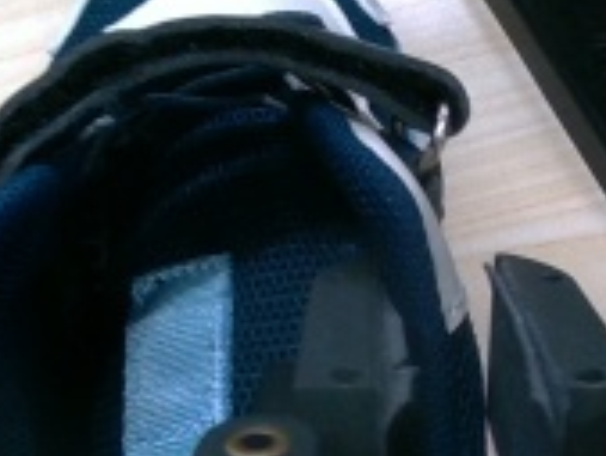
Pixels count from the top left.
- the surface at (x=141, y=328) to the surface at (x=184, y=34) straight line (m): 0.062
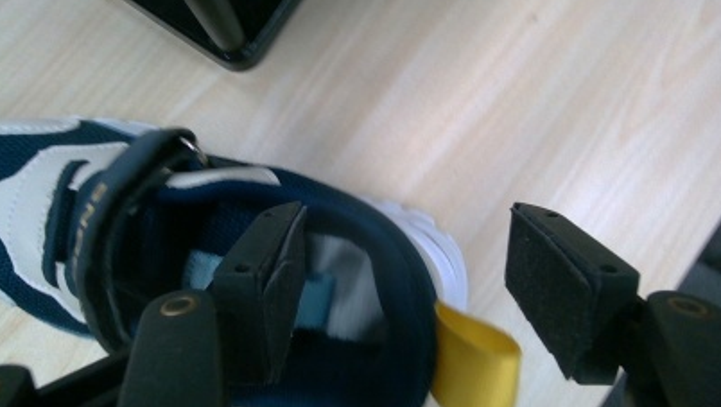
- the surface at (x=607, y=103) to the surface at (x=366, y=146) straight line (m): 0.135
